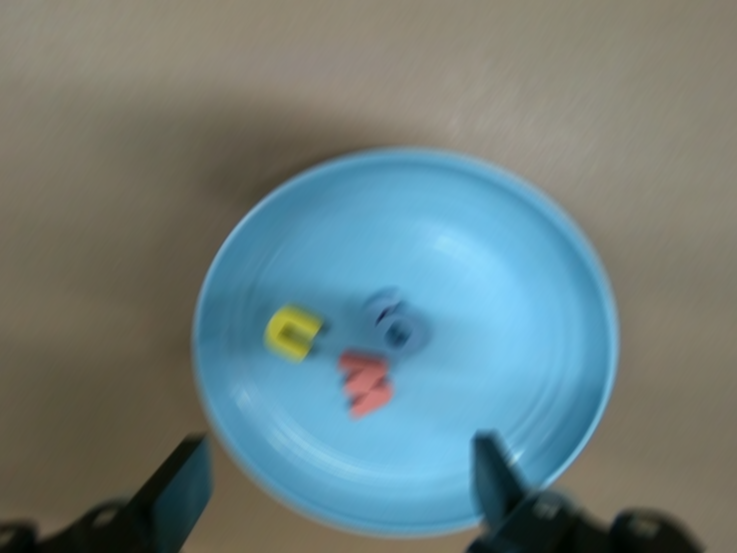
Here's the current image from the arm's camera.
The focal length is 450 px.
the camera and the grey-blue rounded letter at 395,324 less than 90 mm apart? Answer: no
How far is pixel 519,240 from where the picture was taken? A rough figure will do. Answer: about 208 mm
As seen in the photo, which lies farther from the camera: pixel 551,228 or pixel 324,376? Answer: pixel 324,376
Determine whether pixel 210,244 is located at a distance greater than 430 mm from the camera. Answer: no
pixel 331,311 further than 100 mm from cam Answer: yes
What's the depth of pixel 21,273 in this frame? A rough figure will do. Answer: about 231 mm
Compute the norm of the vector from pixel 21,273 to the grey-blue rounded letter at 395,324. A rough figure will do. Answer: about 197 mm
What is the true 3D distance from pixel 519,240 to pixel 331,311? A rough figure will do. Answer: about 98 mm
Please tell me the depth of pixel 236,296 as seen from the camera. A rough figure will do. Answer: about 216 mm
